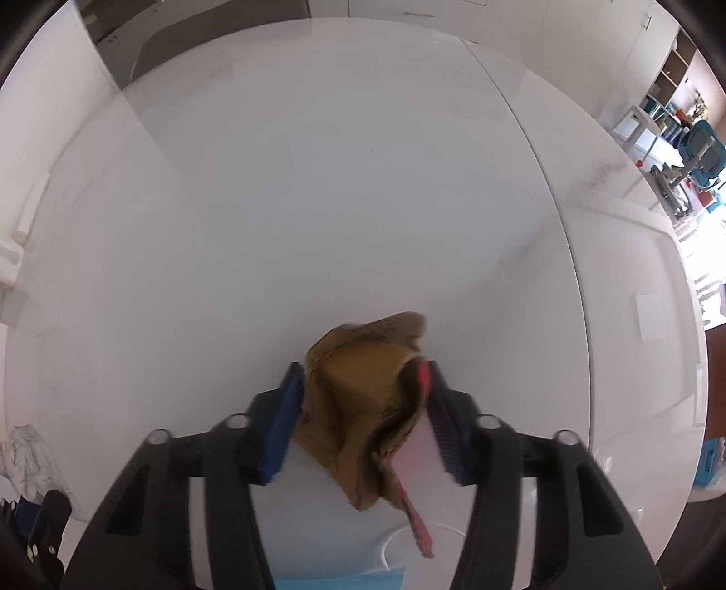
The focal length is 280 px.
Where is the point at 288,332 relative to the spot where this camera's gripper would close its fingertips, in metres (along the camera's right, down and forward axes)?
(-0.037, -0.020, 0.003)

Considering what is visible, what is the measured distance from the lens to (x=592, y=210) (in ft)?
0.50

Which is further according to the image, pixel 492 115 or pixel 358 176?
pixel 492 115

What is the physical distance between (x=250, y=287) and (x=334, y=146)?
110mm

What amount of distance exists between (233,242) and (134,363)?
10.0cm

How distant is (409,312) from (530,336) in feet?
0.22

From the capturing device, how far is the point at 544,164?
0.17 m

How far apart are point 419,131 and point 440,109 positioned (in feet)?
0.14

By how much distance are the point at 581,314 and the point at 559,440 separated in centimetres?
10.4

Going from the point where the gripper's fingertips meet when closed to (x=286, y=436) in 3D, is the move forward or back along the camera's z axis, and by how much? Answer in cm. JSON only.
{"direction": "back", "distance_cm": 4.5}

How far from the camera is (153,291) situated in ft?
0.46

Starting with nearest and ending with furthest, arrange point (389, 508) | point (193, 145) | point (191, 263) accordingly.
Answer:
point (389, 508), point (191, 263), point (193, 145)

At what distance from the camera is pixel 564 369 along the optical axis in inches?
4.73

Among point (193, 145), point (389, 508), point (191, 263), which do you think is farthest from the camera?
point (193, 145)

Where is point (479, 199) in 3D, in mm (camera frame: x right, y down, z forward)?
(72, -61, 154)

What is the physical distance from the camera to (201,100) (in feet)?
0.70

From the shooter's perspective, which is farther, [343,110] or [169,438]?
[343,110]

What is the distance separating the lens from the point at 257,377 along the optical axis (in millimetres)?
125

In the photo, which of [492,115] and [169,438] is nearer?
[169,438]

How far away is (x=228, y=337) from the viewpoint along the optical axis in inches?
5.18

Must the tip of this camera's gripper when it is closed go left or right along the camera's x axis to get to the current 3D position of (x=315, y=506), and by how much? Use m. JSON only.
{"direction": "left", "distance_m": 0.023}

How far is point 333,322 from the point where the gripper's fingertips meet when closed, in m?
0.03

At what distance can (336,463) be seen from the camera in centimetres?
10.4

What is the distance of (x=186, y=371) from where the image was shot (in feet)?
0.41

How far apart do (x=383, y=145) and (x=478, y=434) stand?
17.7 centimetres

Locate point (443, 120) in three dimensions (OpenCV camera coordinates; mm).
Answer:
(63, -138, 179)

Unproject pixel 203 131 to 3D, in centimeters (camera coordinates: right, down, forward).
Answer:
(-14.2, -15.0, 18.9)
